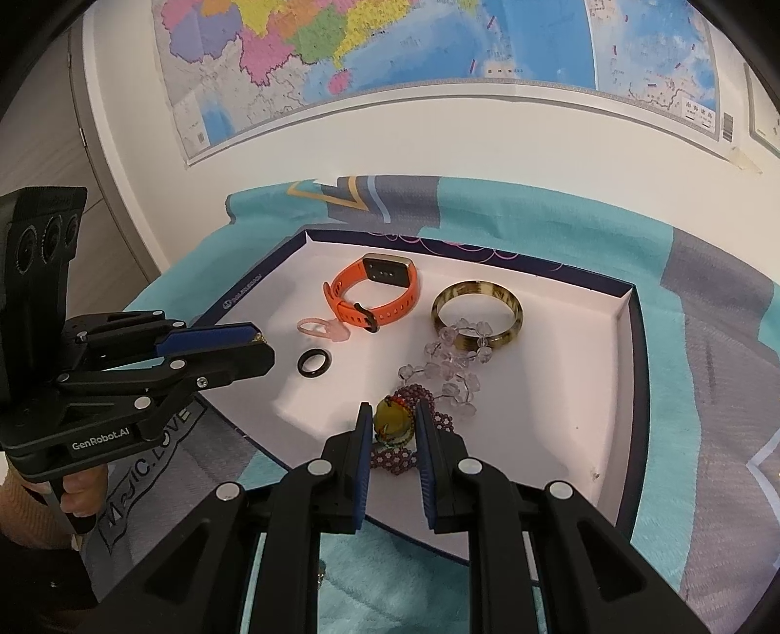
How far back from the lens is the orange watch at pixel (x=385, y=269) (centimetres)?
23 cm
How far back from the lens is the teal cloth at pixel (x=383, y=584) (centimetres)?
10 cm
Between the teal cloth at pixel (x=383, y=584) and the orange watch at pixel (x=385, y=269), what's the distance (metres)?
0.21 m
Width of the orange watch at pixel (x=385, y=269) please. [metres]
0.07 m
